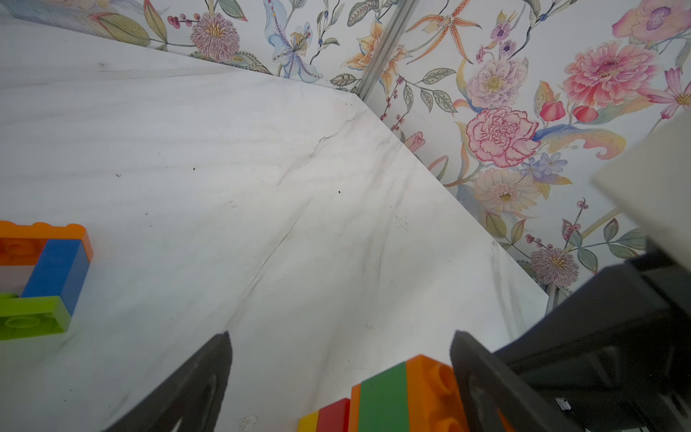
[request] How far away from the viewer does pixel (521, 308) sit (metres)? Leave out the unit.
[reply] 0.433
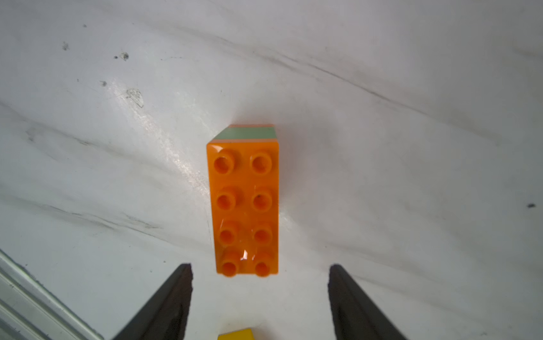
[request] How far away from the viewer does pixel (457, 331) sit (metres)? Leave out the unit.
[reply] 0.204
